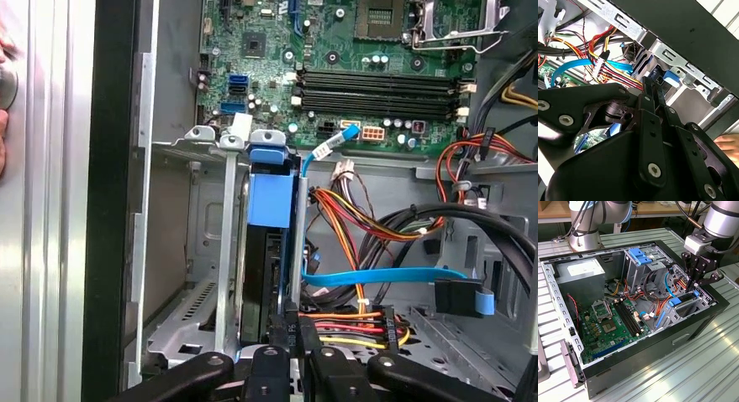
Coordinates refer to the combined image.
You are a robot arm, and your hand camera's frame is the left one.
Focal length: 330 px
Say which is nearer to the lens: point (482, 242) or the disk @ (267, 196). the disk @ (267, 196)
Say whether point (377, 224) sits closer to the lens than point (270, 369) does. Return a boolean. false
Work out how far point (362, 98) is from the camera's viewpoint. Roughly is fine. Maybe 29 cm.
What's the distance from my viewpoint to point (312, 96)? Roughly is fine. Looks like 30 cm.
